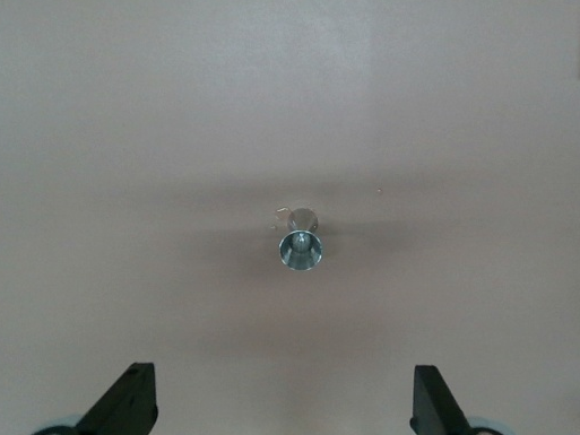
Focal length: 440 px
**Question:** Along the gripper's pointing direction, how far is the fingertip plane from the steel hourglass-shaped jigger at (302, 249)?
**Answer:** 34.8 centimetres

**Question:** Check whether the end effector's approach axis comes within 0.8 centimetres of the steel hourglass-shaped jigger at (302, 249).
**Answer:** no

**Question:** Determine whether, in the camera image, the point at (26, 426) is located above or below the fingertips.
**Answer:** below

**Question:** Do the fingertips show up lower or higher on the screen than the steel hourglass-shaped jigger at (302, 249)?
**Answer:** lower

